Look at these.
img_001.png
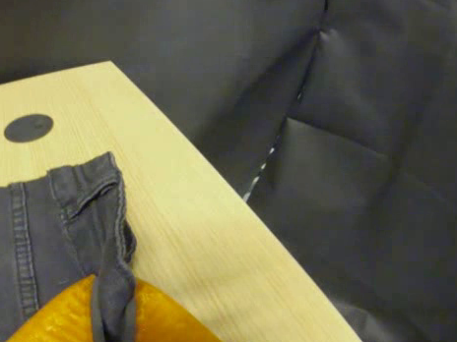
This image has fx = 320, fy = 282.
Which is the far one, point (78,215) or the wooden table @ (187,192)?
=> wooden table @ (187,192)
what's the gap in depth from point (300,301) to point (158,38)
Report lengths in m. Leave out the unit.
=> 0.227
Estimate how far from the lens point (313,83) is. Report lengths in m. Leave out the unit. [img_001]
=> 0.555
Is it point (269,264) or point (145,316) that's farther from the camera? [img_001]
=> point (269,264)
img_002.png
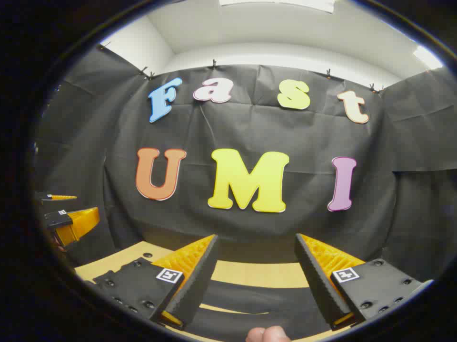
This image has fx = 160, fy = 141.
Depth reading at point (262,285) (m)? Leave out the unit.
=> 0.480
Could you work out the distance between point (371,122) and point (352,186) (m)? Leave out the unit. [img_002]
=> 0.602
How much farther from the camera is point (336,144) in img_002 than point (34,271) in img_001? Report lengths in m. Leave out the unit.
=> 0.525
